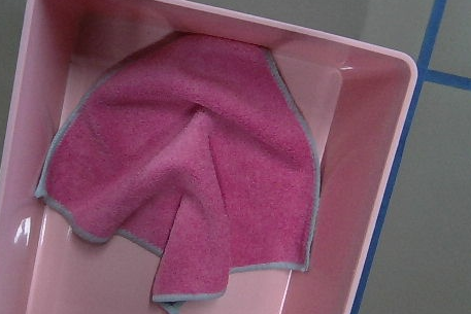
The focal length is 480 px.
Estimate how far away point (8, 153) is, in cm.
29.6
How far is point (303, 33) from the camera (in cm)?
29.9
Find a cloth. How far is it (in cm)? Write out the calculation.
Location: (188, 163)
Endpoints: (61, 214), (306, 129)
Size in pixels = sqrt((306 - 61)^2 + (214 - 129)^2) = 259 px
Real size: about 21.7 cm
Distance = focal length * real size / size in pixels = 480 * 21.7 / 259 = 40.2 cm
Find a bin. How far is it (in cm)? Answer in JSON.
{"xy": [24, 205], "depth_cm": 35.1}
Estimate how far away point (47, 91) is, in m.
0.350
